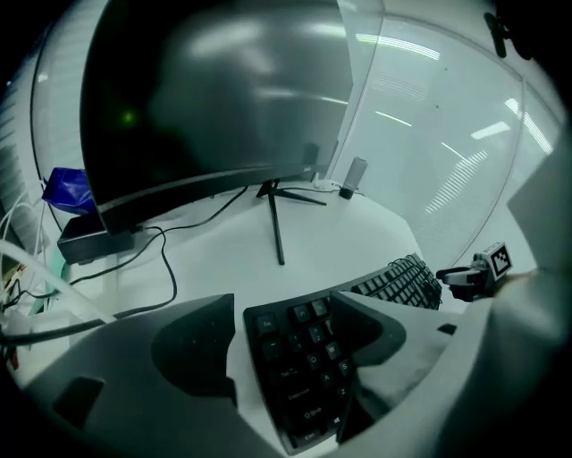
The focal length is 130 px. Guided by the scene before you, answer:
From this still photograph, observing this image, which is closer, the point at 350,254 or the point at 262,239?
the point at 262,239

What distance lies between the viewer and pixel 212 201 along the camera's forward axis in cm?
27.3

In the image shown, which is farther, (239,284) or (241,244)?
(241,244)

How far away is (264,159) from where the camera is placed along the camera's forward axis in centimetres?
13.9

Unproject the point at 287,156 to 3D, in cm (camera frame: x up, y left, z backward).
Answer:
(10.4, -0.2, -17.9)

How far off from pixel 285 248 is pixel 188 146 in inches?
7.46

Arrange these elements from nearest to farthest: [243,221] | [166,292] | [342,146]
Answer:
[166,292] < [243,221] < [342,146]

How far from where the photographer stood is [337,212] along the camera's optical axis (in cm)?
43.1

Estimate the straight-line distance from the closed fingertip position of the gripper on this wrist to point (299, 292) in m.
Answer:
0.06

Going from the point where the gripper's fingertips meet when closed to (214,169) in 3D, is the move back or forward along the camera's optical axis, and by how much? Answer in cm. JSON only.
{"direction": "back", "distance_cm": 2.2}

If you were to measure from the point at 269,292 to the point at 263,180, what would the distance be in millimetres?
131

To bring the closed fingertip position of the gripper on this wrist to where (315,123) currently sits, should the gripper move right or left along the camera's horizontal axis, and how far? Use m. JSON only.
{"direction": "right", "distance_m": 0.050}

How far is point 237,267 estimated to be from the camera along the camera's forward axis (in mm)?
168

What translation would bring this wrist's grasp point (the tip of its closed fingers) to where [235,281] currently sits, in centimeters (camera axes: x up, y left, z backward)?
(-1.0, 6.8, -4.1)

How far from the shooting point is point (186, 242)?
0.559ft

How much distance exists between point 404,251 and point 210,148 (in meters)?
0.53

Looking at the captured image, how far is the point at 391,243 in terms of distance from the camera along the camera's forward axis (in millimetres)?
369

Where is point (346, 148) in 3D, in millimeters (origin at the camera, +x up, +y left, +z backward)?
(584, -441, -853)

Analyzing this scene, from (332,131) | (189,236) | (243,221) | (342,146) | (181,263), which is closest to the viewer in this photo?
(181,263)

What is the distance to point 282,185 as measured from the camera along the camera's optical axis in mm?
486

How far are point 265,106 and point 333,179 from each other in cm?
101.1

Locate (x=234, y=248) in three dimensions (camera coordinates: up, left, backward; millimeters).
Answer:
(-29, 76, -192)

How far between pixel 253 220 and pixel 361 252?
24.4 cm

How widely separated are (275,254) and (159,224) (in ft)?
0.66

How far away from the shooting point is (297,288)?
0.548 ft

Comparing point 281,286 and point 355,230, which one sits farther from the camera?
point 355,230

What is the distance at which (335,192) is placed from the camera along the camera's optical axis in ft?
2.15
